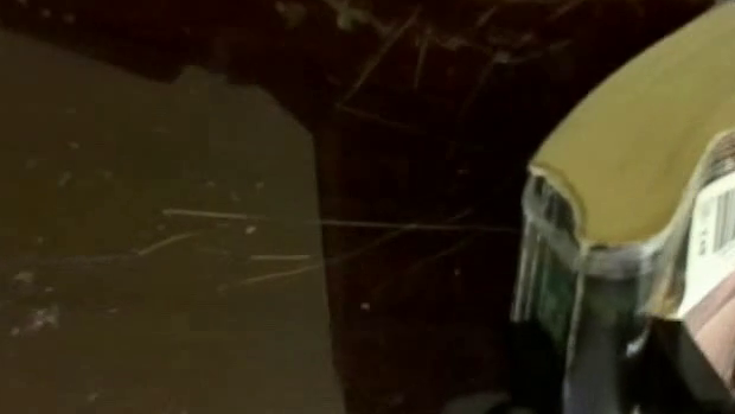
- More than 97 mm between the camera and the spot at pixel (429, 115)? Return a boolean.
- True
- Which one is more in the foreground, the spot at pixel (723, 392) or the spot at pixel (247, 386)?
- The spot at pixel (723, 392)
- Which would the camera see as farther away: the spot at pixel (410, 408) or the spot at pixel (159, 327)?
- The spot at pixel (410, 408)
